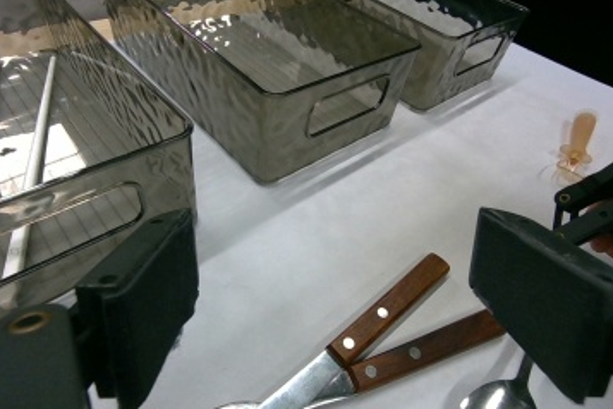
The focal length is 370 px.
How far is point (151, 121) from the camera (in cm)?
22.5
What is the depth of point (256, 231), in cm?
24.4
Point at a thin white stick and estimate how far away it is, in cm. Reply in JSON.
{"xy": [36, 162], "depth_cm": 25.0}
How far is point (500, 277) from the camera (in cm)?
8.6
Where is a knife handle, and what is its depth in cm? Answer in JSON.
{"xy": [347, 347], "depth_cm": 18.8}
